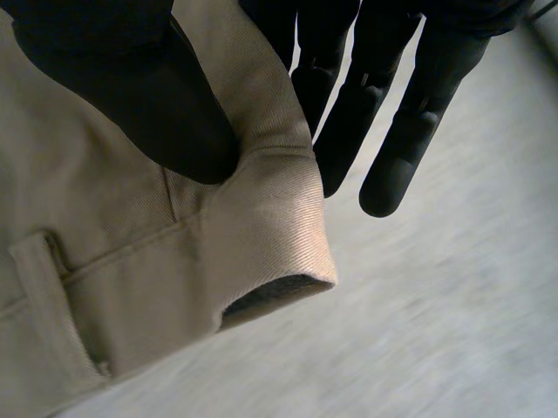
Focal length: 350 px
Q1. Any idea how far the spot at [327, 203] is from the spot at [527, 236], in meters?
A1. 0.513 m

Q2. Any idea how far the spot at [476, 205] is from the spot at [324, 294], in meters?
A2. 0.433 m

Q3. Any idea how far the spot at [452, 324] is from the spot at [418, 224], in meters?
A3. 0.199 m

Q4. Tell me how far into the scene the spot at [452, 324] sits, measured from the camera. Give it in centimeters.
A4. 64.6 cm

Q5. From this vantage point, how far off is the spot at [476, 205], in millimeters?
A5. 756 mm

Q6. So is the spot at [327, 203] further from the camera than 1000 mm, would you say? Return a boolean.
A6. false

